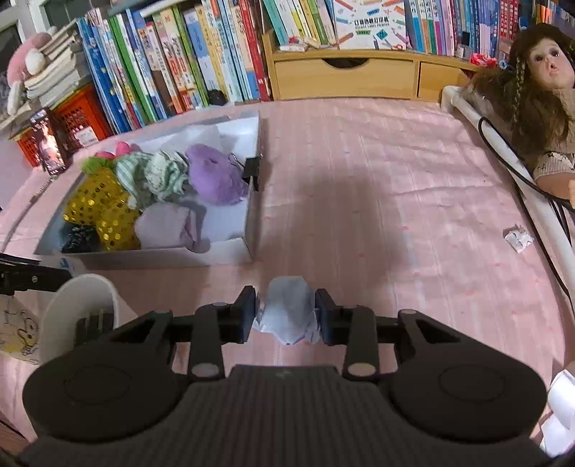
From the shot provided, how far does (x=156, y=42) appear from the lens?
0.356m

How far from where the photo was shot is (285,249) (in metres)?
0.217

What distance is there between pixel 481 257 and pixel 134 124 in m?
0.615

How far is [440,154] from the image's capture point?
267 mm

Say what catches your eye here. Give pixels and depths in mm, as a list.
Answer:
- pale blue wad [289,308]: 123 mm

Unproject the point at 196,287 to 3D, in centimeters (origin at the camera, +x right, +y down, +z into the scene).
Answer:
(-7.2, 4.6, 20.4)

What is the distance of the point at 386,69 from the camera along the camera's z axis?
0.350 metres

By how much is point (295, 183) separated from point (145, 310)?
0.611ft

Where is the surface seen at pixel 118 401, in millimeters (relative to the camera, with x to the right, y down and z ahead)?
(-35, 36, 39)

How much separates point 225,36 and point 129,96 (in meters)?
0.229

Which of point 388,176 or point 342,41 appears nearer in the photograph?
point 388,176

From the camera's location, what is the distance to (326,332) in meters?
0.095

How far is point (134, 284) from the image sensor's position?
0.691 feet

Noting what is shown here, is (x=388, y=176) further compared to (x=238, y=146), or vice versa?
(x=238, y=146)

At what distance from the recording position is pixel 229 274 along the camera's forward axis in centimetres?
21.1

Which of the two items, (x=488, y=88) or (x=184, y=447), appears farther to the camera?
(x=488, y=88)

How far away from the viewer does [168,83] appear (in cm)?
42.6
